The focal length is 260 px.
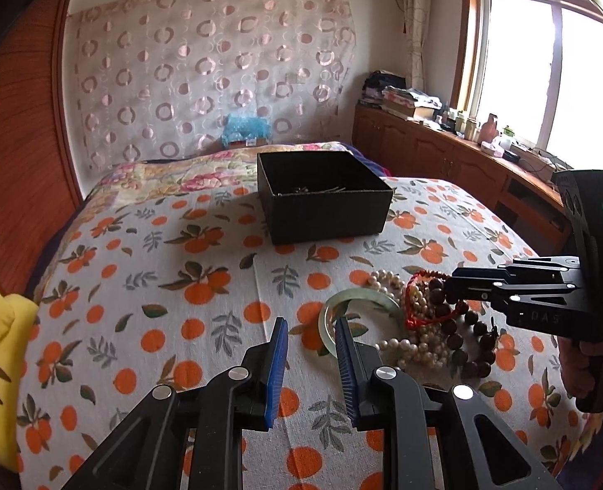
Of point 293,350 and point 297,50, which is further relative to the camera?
point 297,50

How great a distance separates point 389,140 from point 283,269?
6.107ft

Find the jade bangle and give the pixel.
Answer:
(356,307)

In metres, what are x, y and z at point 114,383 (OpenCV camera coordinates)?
(-0.137, 0.096, 0.126)

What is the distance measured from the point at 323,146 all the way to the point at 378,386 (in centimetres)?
152.0

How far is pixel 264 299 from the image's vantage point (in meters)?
0.202

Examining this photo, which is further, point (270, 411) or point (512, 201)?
point (512, 201)

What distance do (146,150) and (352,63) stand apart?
1.821 m

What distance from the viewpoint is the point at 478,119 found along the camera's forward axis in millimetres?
1390

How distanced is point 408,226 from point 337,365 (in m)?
0.210

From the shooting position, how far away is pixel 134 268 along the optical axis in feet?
0.715

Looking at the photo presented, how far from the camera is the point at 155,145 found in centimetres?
165.6

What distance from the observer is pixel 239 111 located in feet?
5.873

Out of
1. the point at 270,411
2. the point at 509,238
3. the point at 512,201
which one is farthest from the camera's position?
the point at 512,201

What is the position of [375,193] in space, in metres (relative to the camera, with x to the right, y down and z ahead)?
(0.073, -0.052, 0.244)

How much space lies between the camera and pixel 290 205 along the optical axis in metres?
0.229

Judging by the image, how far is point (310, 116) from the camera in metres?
1.947

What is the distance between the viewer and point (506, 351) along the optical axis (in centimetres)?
16.0
